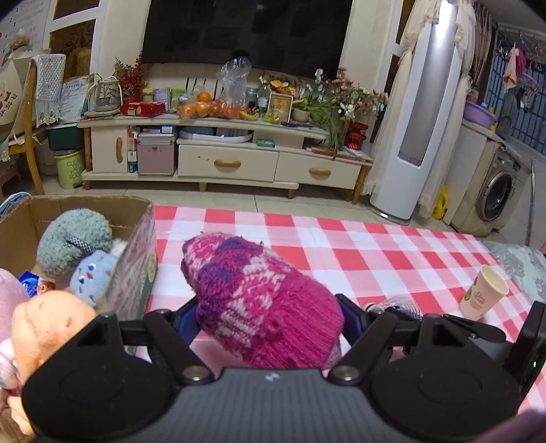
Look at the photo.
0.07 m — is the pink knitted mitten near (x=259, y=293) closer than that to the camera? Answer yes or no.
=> No.
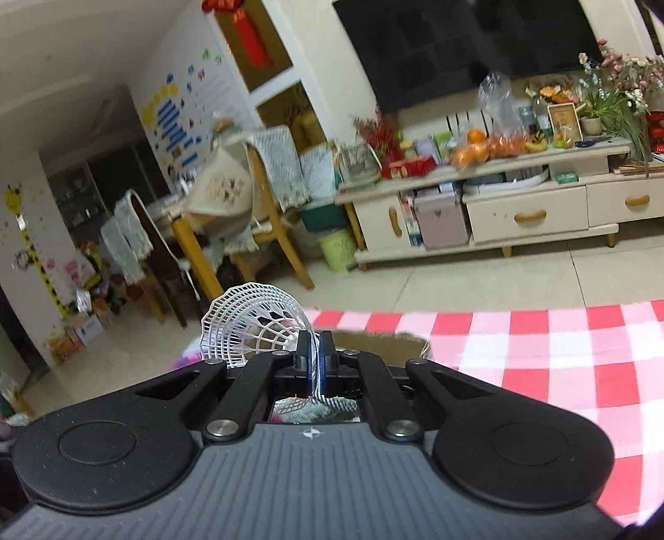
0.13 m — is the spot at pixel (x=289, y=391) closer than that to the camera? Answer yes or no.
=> Yes.
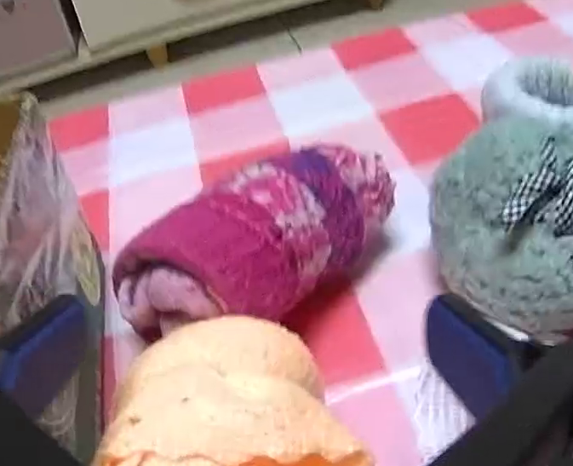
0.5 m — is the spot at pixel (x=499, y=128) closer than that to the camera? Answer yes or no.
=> Yes.
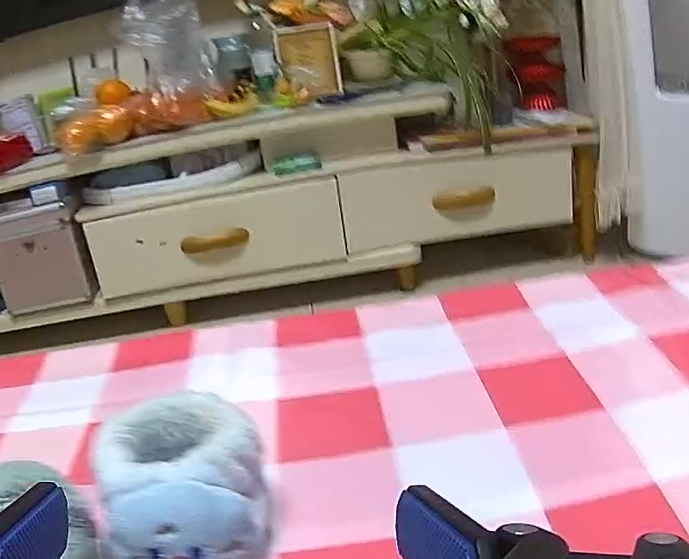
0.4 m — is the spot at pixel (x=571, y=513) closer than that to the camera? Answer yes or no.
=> Yes.
